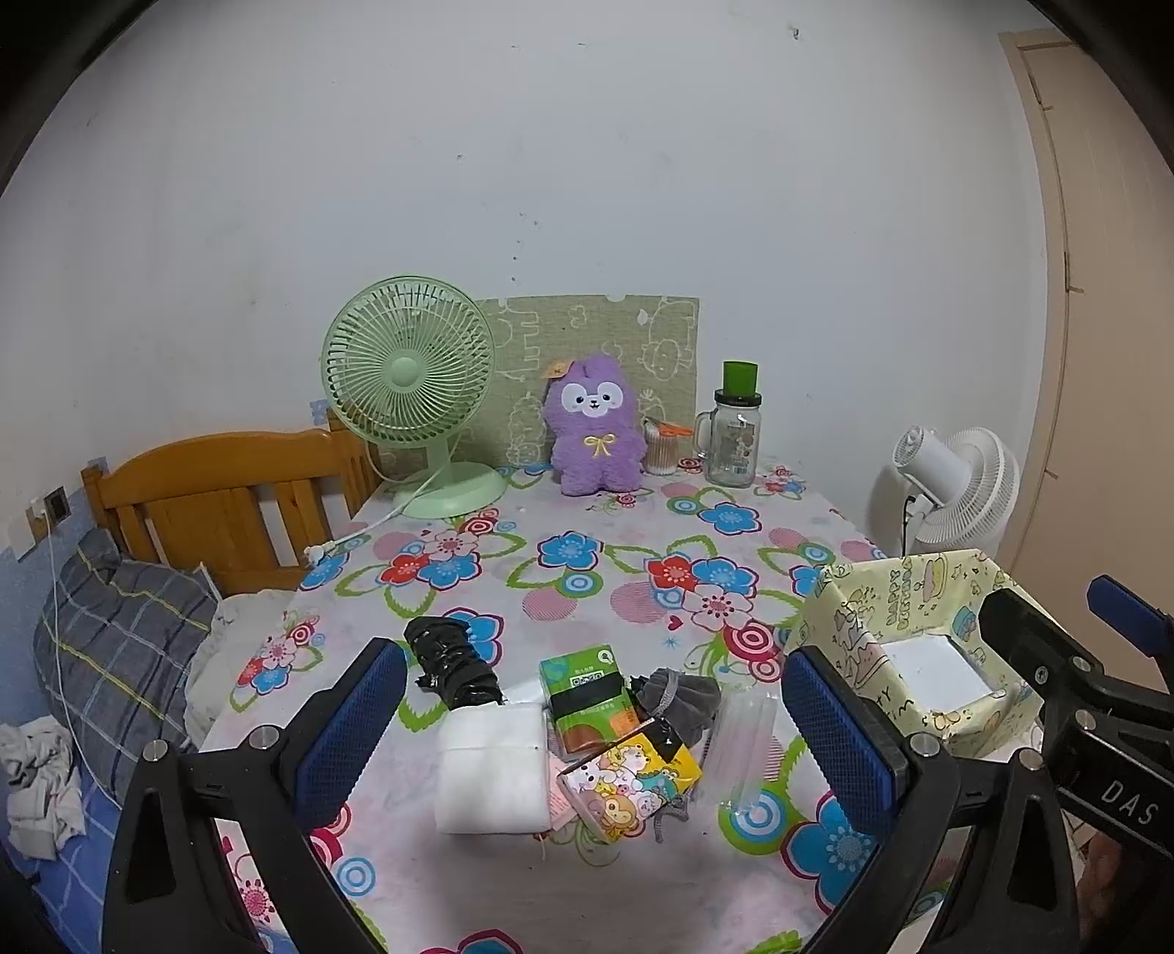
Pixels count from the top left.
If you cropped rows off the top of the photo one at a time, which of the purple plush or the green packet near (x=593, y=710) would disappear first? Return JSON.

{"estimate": "the purple plush"}

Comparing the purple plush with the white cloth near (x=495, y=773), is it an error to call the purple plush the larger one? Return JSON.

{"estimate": "no"}

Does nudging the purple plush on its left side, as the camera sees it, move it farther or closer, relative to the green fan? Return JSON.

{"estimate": "farther"}

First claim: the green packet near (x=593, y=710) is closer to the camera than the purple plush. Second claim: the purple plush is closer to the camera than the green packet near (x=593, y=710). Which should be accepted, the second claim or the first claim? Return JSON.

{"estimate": "the first claim"}

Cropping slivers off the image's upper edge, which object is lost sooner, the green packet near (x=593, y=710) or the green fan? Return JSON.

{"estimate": "the green fan"}

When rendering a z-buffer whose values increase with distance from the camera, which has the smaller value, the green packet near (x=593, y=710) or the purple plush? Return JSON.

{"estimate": "the green packet"}

